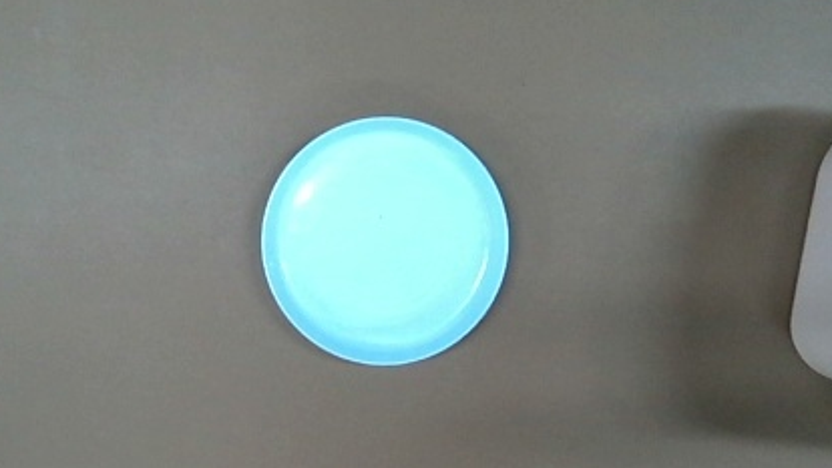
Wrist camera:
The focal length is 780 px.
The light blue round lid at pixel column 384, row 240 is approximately 0.185 m in width.
